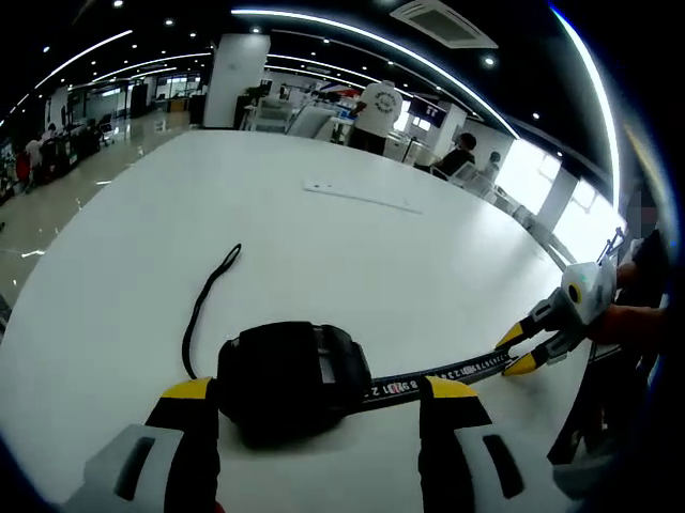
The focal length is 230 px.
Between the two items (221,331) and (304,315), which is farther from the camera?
(304,315)

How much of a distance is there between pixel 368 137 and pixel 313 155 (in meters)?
2.46

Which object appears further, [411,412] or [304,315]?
[304,315]

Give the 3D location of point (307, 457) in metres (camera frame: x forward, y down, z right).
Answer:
(0.118, 0.130, -0.016)

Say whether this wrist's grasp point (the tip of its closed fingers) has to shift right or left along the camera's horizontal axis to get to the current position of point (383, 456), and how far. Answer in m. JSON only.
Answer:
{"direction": "right", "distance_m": 0.037}

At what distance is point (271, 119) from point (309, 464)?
3170mm

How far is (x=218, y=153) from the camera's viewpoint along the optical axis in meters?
0.49

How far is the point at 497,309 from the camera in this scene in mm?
315

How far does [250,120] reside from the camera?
7.805ft

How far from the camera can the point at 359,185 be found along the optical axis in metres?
0.53

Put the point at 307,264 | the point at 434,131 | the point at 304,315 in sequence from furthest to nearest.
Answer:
the point at 434,131 → the point at 307,264 → the point at 304,315

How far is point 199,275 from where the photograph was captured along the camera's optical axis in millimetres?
208

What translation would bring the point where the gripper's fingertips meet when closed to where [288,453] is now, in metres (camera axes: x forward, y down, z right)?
(0.002, 0.067, -0.033)

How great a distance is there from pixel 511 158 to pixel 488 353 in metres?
6.38

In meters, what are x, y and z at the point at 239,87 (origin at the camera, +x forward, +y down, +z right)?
(3.522, -4.117, -2.039)

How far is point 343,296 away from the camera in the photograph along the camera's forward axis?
0.798ft

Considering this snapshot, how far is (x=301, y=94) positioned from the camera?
4.45 m

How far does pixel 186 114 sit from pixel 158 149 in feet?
16.93

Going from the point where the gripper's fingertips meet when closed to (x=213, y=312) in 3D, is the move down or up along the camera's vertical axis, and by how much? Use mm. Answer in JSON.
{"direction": "up", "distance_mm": 21}

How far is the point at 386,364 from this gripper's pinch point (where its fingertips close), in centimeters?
9.6

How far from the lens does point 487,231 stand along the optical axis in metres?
0.65

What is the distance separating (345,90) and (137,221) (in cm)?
661.8

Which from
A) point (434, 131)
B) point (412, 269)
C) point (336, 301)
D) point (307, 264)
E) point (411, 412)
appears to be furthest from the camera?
point (434, 131)

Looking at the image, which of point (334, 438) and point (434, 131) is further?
point (434, 131)

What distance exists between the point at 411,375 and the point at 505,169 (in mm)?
6407

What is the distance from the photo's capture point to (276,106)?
229.5 centimetres

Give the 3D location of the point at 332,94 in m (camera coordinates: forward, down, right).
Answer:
(4.493, -4.484, 0.042)
